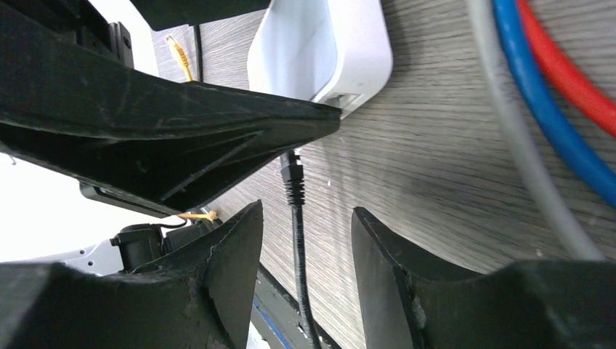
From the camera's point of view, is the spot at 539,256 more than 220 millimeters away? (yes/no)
no
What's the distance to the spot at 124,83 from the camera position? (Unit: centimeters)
7.6
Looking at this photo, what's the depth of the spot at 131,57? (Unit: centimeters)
15.2
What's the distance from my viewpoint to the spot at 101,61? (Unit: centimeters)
7.2
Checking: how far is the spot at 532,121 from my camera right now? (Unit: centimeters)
9.4
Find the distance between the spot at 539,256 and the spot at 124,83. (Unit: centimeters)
13.2
